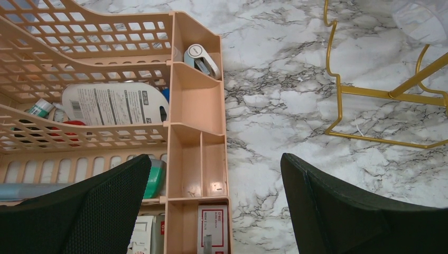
The peach organiser near (69, 45) lies to the gripper's left.
Moving straight along its axis, the tool tip reaches the level of the peach organiser near (69, 45) after 24 centimeters.
